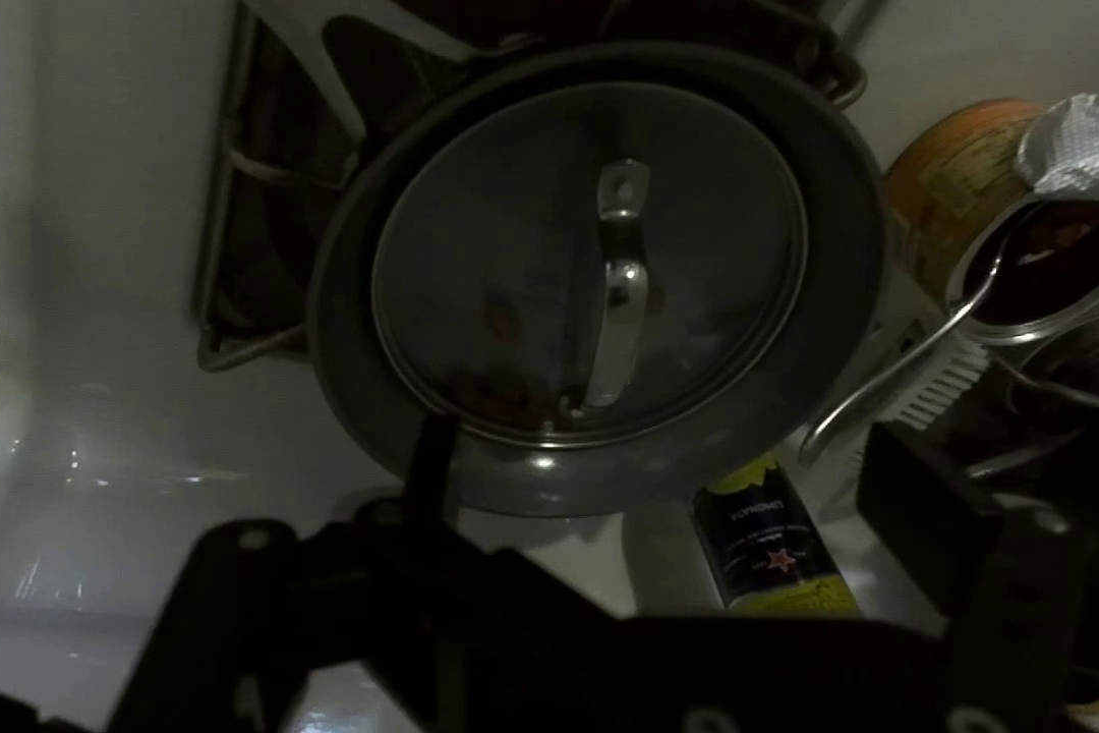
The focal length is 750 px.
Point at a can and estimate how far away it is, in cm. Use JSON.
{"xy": [964, 205], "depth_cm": 28.4}
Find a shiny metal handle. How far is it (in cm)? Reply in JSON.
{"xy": [624, 176], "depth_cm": 24.1}
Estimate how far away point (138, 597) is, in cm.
35.3
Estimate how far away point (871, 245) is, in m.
0.26
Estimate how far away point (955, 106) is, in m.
0.31
